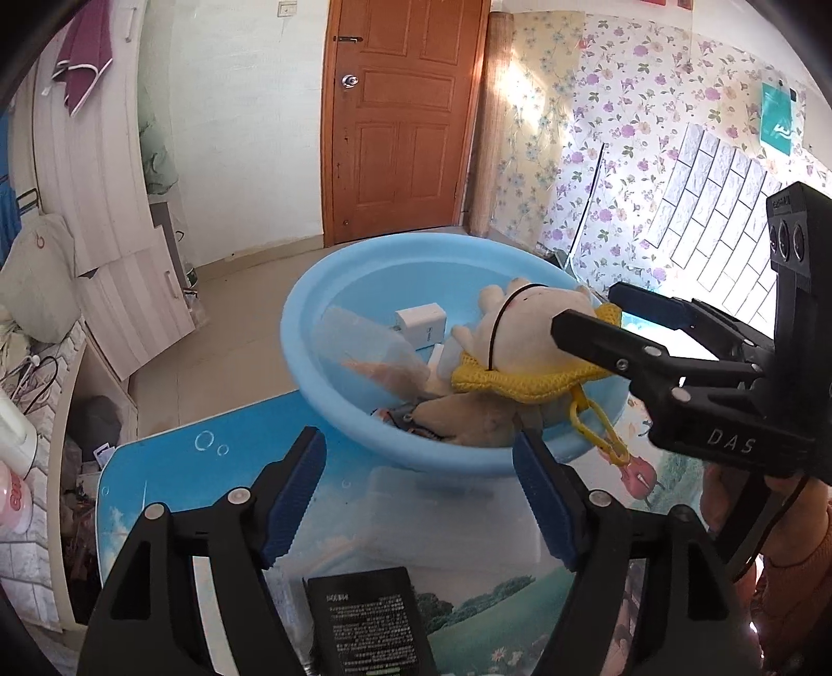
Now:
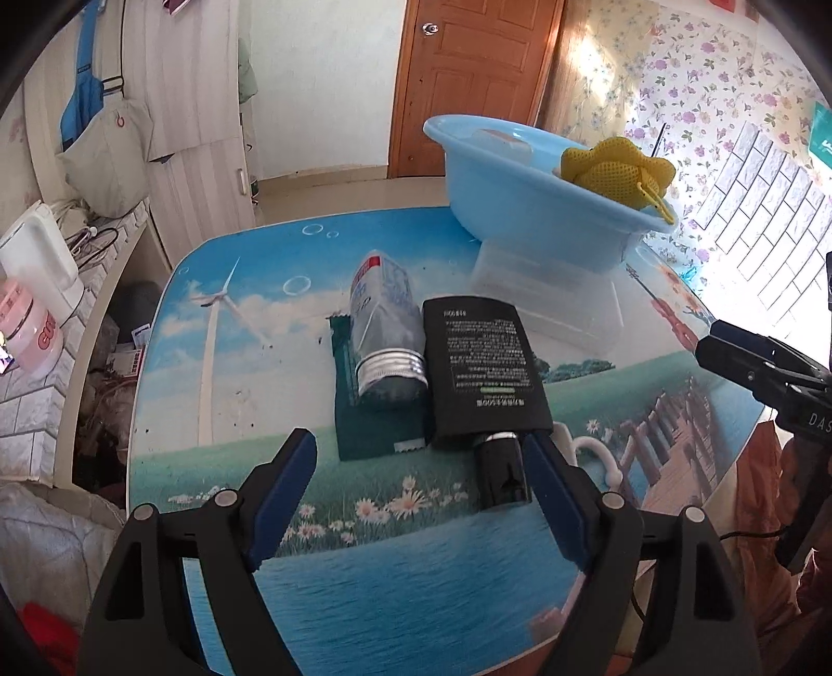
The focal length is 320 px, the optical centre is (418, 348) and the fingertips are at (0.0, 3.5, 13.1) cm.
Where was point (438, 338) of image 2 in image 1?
[325, 624]
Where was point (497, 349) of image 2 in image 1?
[382, 631]
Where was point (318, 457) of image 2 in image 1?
out of view
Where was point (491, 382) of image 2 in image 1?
[376, 666]
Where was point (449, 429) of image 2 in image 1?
out of view
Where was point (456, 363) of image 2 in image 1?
[343, 651]
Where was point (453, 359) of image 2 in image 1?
[340, 646]
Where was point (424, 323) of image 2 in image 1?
[310, 606]
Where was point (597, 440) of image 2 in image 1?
[497, 674]
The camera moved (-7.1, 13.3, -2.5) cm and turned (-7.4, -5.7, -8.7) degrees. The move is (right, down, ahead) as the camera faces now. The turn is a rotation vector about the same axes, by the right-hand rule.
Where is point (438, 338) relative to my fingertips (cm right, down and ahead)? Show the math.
In image 1: (325, 624)
Lens distortion: too large to triangulate
Depth ≈ 16.9 cm
Right of the camera = (x - centre x) · depth / focal length = (438 - 418) · 16.9 / 320 = 1.1 cm
Down from the camera = (y - centre y) · depth / focal length = (338 - 348) · 16.9 / 320 = -0.5 cm
Offset = (right, down, depth) - fingertips = (1.1, -0.5, 16.9) - (0.0, 3.5, 13.1) = (1.1, -4.0, 3.8) cm
Between the fingers? no
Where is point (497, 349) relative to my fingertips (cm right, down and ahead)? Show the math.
In image 1: (382, 631)
Lens distortion: too large to triangulate
Depth ≈ 16.8 cm
Right of the camera ≈ 4.3 cm
Down from the camera ≈ 0.1 cm
Offset = (right, down, depth) - fingertips = (4.3, 0.1, 16.8) - (0.0, 3.5, 13.1) = (4.3, -3.4, 3.7) cm
Between the fingers? no
